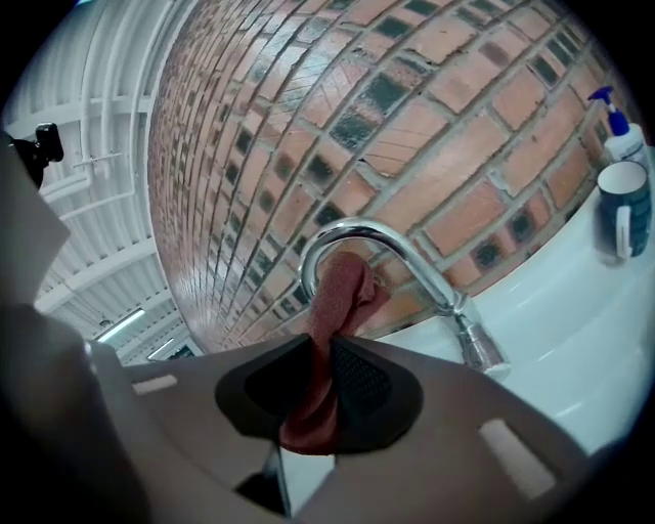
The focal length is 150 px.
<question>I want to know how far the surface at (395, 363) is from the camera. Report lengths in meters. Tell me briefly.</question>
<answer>0.063 metres or so.</answer>
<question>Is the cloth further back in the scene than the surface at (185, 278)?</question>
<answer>No.</answer>
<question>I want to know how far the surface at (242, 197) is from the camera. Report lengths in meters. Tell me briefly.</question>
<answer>0.301 metres.</answer>
